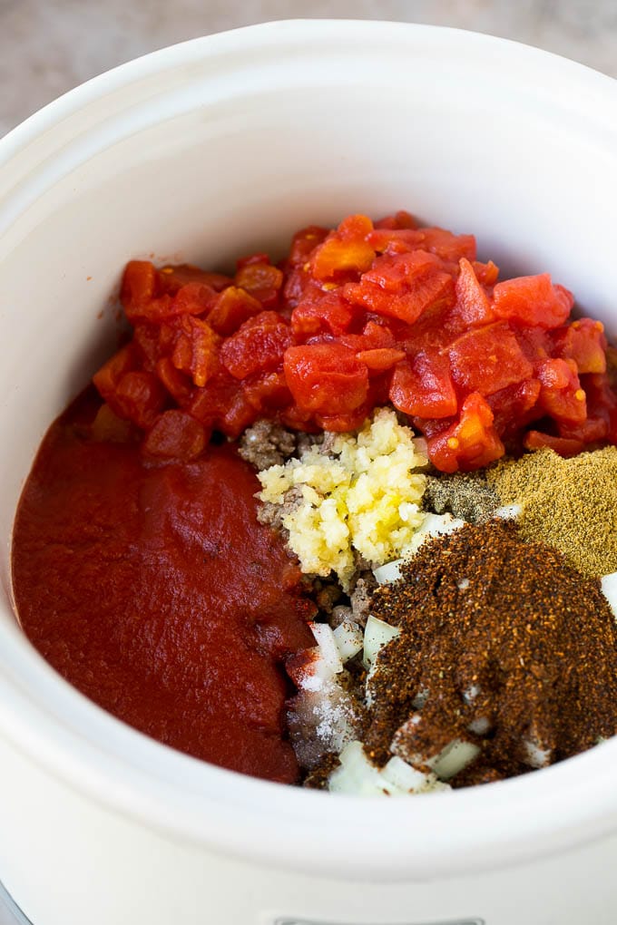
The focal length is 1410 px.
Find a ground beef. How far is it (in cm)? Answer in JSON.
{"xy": [267, 444], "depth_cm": 46.2}
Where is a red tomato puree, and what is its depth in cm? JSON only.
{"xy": [162, 595], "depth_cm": 42.9}
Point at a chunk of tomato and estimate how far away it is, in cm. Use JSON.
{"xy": [487, 360], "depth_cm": 44.9}
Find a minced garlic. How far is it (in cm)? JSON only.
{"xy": [350, 497], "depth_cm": 43.7}
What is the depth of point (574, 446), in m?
0.47
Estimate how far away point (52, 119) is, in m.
0.44
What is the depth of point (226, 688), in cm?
41.5
